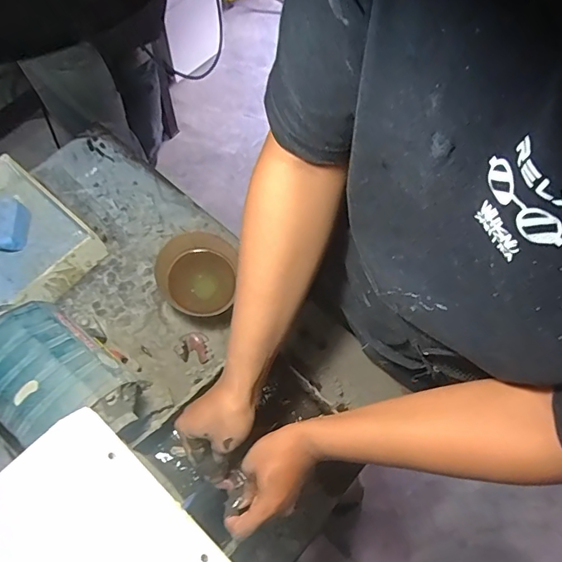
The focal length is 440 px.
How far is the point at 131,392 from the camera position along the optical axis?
511mm

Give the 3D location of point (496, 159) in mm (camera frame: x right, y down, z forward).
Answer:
(127, -69, 266)

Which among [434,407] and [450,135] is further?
[434,407]

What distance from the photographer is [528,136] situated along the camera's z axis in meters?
0.238

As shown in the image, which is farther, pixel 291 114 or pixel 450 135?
pixel 291 114

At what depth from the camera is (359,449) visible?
0.424 meters

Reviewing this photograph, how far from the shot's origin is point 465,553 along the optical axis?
119.8cm

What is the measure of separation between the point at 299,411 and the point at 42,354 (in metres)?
0.341

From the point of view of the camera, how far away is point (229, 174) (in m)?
1.609

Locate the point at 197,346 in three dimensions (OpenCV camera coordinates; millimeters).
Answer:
(-127, 103, 671)

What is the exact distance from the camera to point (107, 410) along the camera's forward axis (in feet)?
1.569

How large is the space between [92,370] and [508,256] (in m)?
0.423

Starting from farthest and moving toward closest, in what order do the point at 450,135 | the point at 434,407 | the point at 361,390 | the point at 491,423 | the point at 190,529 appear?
the point at 361,390 → the point at 434,407 → the point at 491,423 → the point at 190,529 → the point at 450,135

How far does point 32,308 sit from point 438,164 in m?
0.446

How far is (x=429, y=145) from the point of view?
0.964ft

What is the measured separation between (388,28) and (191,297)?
0.471 metres

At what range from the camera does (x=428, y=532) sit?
4.052ft

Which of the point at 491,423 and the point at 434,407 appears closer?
the point at 491,423

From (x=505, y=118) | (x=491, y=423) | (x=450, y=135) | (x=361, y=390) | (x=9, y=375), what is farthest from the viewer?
(x=361, y=390)

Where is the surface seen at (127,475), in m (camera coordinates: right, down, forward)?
(-0.114, 0.145, 0.317)

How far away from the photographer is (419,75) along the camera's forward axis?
27.2 cm

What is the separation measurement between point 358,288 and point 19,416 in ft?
1.272

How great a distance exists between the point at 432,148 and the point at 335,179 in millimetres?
153
